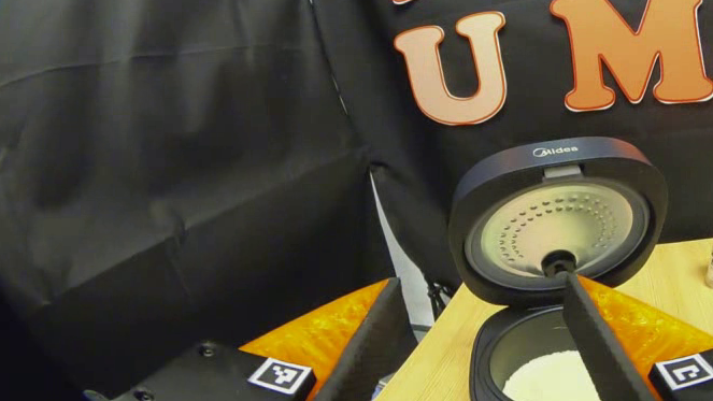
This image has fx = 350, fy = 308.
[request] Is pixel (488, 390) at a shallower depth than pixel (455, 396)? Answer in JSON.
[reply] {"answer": true}
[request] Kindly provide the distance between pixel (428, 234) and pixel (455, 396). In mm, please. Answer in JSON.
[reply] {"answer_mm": 832}
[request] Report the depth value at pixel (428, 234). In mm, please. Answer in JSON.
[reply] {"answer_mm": 1255}
